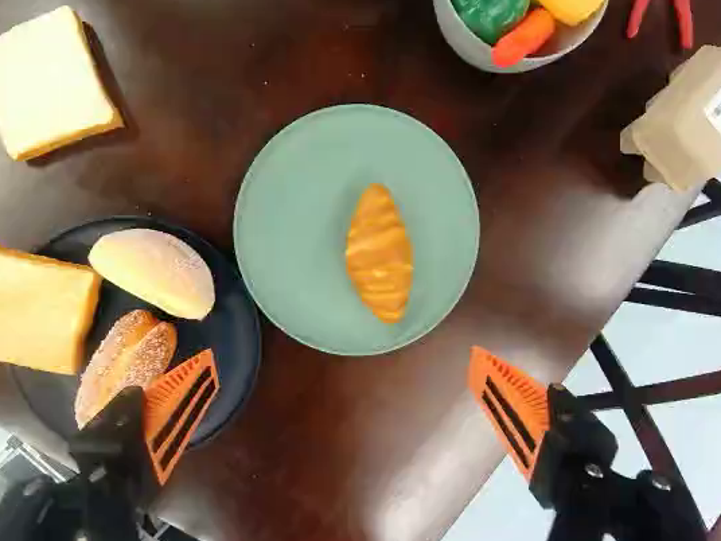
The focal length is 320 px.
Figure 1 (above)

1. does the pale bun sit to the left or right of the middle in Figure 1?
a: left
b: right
a
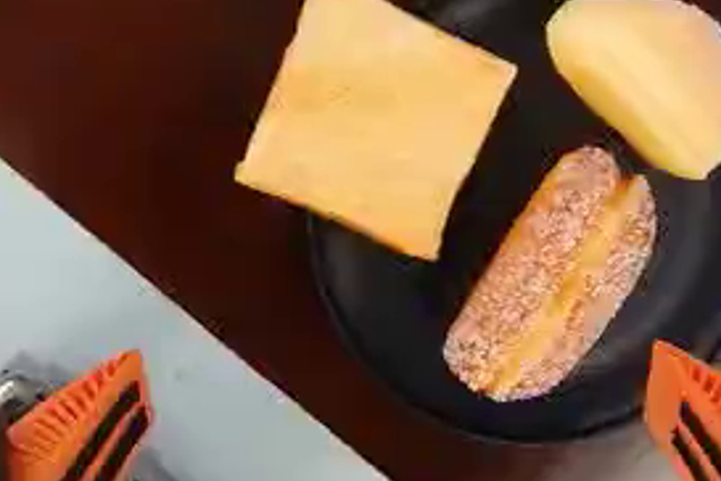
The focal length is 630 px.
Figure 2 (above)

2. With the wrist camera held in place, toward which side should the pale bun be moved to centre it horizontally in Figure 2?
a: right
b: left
b
